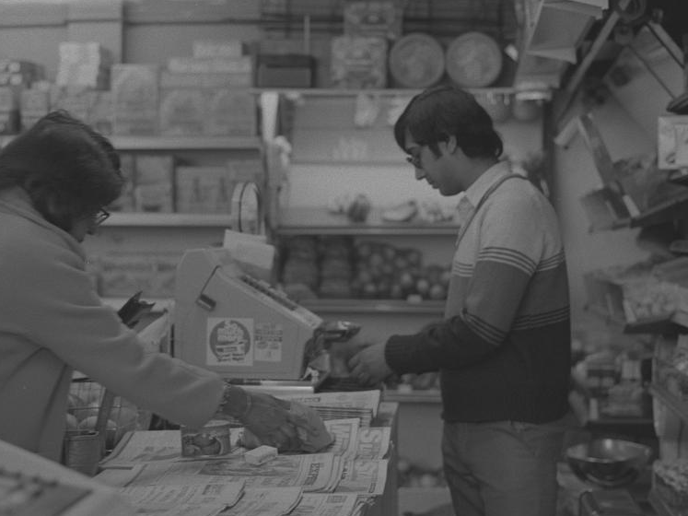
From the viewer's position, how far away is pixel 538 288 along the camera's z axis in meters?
3.10

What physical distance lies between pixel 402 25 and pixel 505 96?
783 millimetres

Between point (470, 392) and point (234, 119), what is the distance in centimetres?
389

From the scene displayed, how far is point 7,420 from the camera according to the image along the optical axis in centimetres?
220

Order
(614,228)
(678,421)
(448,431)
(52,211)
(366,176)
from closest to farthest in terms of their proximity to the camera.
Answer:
(52,211) < (448,431) < (678,421) < (614,228) < (366,176)

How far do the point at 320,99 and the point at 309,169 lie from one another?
46 centimetres

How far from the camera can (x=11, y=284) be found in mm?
2127

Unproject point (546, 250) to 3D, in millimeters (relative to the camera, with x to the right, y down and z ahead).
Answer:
(544, -22, 3093)

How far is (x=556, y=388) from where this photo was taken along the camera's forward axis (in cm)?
316

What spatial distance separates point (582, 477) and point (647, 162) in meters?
1.63

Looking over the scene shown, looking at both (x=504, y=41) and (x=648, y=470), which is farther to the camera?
(x=504, y=41)

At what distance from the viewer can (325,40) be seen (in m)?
7.46

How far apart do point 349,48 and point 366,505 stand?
4.68 meters

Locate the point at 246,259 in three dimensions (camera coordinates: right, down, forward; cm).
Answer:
(-33, 0, 388)

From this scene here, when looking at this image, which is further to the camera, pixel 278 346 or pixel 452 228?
pixel 452 228

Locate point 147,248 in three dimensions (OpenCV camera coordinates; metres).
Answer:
(-1.20, -0.06, 6.90)

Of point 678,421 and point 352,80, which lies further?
point 352,80

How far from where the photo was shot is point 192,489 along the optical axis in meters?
2.49

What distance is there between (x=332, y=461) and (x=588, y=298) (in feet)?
15.6

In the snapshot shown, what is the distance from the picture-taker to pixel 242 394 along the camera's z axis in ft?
8.61

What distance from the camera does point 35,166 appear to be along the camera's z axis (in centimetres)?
231

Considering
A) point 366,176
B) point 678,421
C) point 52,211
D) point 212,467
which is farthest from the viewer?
point 366,176

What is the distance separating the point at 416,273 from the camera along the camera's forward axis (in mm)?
7195
